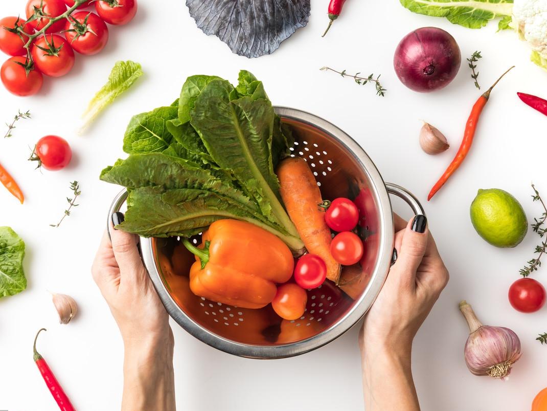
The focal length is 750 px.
[INFO] distance camera to the carrot at x=306, y=210: 0.696 m
[INFO] the fresh herb sprig at x=541, y=232 depth value: 0.737 m
[INFO] true length of the red chili pepper at x=466, y=137: 0.158 m
[INFO] the orange bell pepper at x=239, y=264 span across: 0.076 m
